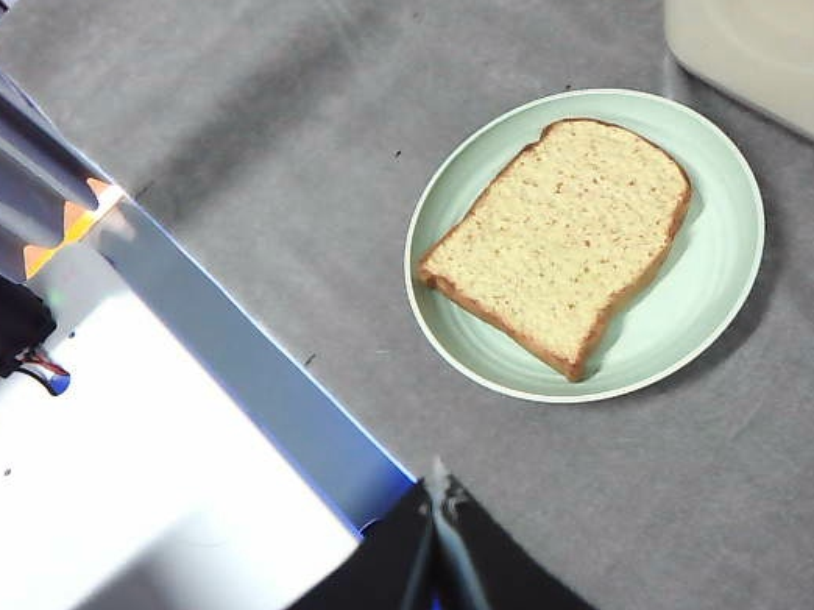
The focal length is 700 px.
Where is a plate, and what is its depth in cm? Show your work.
Position in the image: (700, 287)
Edge pixels: (406, 245), (761, 245)
Size in the image = 761 − 406 = 355 px
True size ≈ 19.7 cm
Depth = focal length × true size / size in the image = 700 × 19.7 / 355 = 38.8 cm
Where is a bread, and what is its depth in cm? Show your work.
Position in the image: (569, 233)
Edge pixels: (496, 325), (631, 132)
Size in the image = √((631 − 496)² + (325 − 132)²) = 236 px
True size ≈ 14.1 cm
Depth = focal length × true size / size in the image = 700 × 14.1 / 236 = 41.8 cm
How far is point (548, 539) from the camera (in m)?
0.367
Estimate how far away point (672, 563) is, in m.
0.345
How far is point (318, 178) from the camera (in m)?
0.501
